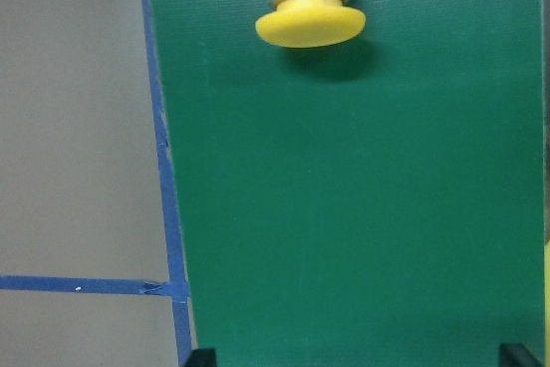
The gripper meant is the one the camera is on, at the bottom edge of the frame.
(1) How would the gripper need to translate, in its own coordinates, for its tips to touch the belt at [350, 209], in inches?
Solution: Left: 0.0 in, up: 1.9 in, forward: 1.3 in
(2) How should I move, left or right, to get my gripper in line with the yellow button at [308, 15]?
Solution: Left
(3) Gripper-frame vertical error to the yellow button at [308, 15], in inches?
Solution: Up: 4.6 in
